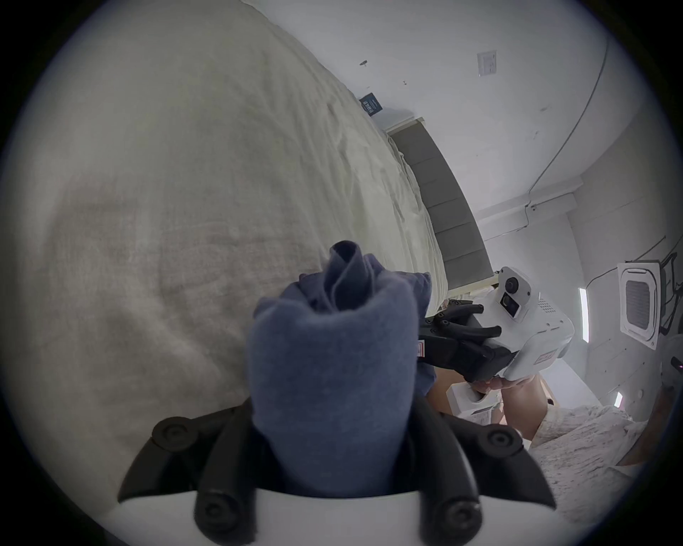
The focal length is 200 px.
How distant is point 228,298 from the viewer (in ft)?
0.259

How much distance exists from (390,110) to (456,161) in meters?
1.193

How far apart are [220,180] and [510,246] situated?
5203 millimetres

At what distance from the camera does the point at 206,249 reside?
0.075m

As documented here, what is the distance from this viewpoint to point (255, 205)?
0.105 m

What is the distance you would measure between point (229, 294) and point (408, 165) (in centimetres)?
122.6

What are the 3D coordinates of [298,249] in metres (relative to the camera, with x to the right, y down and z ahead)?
(-0.028, -0.016, 0.128)

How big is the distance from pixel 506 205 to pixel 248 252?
4.688m

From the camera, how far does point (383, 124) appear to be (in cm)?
116.3

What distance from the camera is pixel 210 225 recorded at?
0.079 metres

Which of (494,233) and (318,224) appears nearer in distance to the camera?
(318,224)

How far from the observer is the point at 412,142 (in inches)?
43.04

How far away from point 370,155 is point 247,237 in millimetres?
450

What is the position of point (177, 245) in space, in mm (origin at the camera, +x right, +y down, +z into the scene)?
(-66, -11, 63)

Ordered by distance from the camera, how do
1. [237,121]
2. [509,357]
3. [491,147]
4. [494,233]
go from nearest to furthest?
[237,121] → [509,357] → [491,147] → [494,233]

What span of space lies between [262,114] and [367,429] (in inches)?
8.37

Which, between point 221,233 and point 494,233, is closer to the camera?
point 221,233

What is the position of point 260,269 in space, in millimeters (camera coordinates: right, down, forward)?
(-42, -2, 99)

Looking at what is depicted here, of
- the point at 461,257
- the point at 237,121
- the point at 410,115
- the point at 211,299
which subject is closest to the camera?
the point at 211,299

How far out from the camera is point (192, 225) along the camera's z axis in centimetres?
7.1

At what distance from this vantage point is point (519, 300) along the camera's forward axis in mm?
135

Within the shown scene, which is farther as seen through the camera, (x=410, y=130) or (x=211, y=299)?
(x=410, y=130)

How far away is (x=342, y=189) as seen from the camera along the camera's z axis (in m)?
0.219
